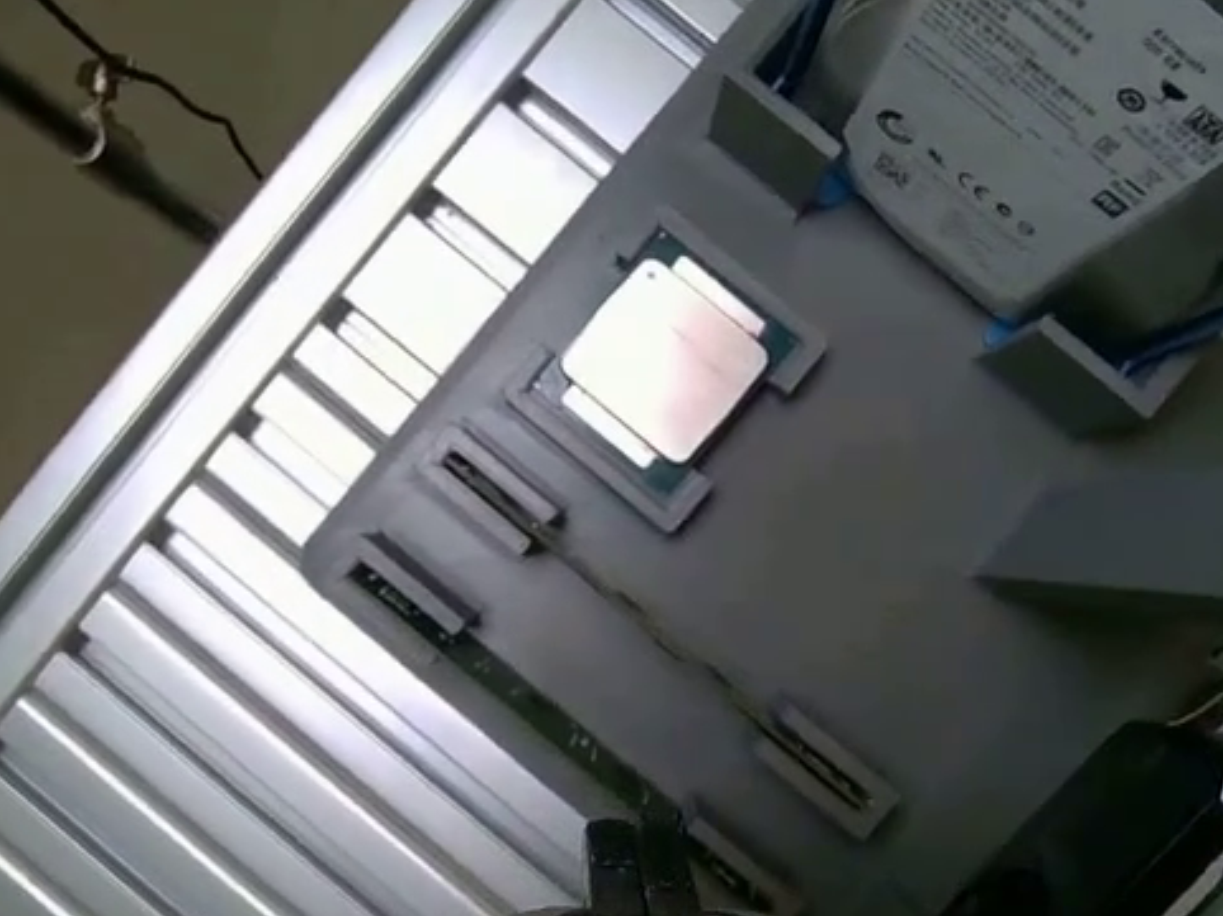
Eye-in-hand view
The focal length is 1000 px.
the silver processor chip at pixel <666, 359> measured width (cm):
4.2
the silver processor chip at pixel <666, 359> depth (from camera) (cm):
25.4
